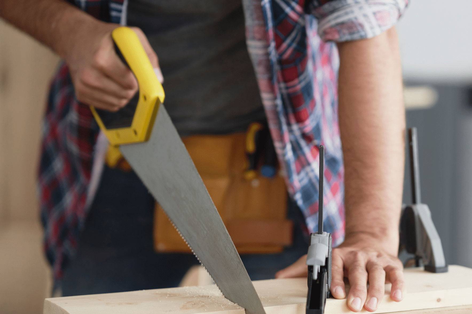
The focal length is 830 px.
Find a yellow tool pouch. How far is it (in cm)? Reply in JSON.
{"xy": [233, 198], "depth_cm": 128.8}
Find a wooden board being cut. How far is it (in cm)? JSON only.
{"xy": [272, 296], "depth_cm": 92.1}
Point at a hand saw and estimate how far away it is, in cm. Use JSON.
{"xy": [180, 187], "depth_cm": 96.3}
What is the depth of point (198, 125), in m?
1.259
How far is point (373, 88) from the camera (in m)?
1.109
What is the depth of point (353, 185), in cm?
110.8
